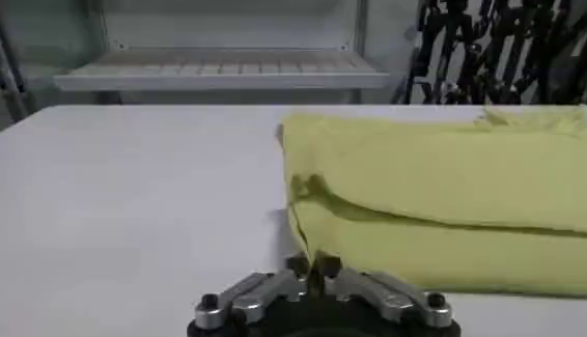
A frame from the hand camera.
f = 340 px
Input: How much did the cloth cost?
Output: I can't tell the cloth's price from the photo.
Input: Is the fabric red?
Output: No, it's yellow.
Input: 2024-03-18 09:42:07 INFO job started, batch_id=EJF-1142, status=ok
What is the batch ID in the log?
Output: EJF-1142
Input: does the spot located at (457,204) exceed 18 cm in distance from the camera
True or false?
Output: True.
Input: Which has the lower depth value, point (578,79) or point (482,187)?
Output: Point (482,187).
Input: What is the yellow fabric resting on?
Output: The yellow fabric is on a white table.
